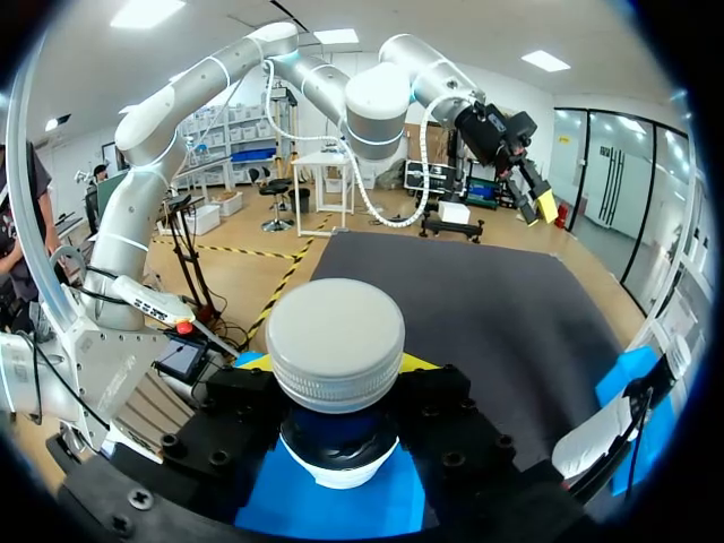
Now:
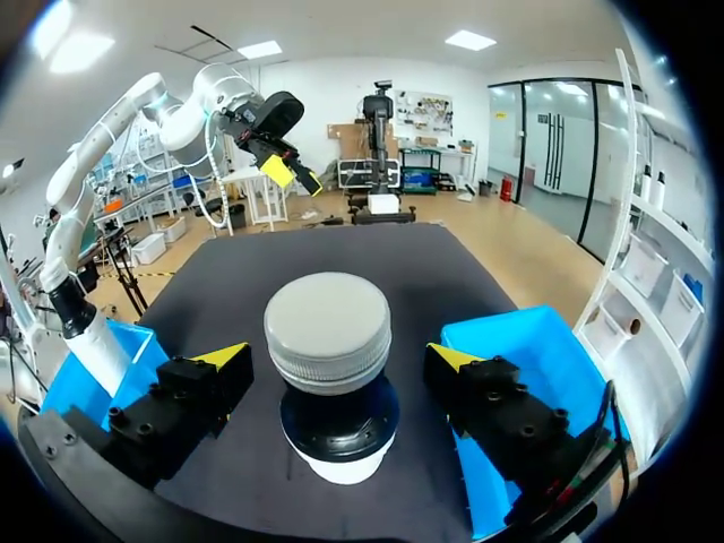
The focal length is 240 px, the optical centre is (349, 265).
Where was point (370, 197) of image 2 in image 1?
[441, 203]
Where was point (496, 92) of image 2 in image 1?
[560, 114]
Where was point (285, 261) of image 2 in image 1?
[458, 279]
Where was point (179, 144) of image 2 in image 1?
[382, 114]
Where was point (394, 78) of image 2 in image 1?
hidden
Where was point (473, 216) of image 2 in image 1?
[529, 238]
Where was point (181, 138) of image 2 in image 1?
[388, 110]
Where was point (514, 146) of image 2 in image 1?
[574, 174]
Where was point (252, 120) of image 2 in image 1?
[502, 130]
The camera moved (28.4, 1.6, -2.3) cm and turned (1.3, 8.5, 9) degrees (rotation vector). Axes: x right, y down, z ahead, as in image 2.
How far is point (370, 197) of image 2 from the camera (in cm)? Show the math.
Match in image 1: (441, 203)
Lens distortion: too large to triangulate
Depth by eye ≈ 242.2 cm
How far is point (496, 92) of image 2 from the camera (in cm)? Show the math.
Match in image 1: (560, 114)
Lens distortion: too large to triangulate
Depth by eye ≈ 304.8 cm
